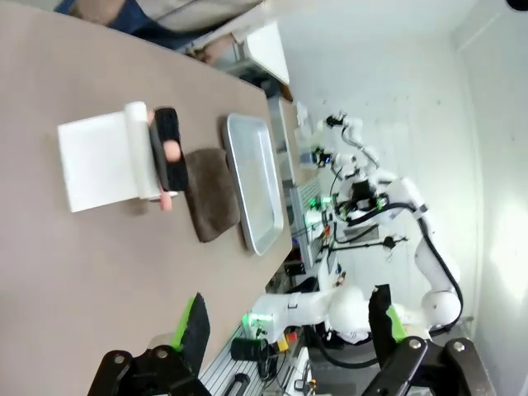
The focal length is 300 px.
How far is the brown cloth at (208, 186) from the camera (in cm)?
59.0
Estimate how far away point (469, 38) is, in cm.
236.9
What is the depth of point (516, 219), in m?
2.12
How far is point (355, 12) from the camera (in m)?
2.66
